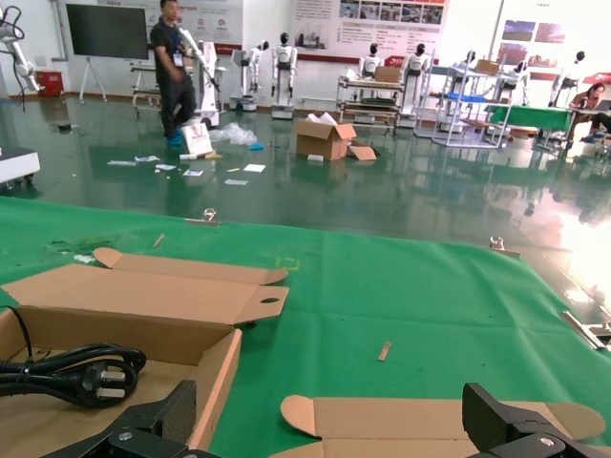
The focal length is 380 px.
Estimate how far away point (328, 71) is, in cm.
548.7
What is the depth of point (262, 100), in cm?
571.8
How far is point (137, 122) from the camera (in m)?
4.625
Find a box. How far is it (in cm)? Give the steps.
Location: (326, 140)
Opposite edges: (297, 137), (346, 143)
Size in the image = √((346 − 297)² + (143 − 137)²) = 49 px
Real size ≈ 53.5 cm
Distance = focal length × real size ÷ size in the image = 380 × 53.5 ÷ 49 = 414.9 cm
